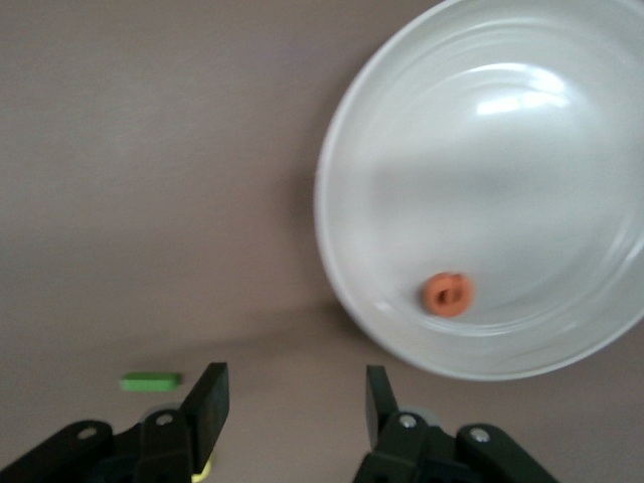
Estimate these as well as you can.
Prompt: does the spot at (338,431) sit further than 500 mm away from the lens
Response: No.

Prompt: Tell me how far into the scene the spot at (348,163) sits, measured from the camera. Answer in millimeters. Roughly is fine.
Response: ~196 mm.

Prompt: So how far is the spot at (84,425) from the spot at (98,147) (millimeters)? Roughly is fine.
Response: ~151 mm.

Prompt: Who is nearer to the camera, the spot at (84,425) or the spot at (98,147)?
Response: The spot at (84,425).

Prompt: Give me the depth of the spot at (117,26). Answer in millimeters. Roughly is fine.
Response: ~192 mm.

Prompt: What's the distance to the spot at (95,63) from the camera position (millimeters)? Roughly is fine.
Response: ~196 mm.

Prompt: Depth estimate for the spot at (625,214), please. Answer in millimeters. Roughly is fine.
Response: ~212 mm.

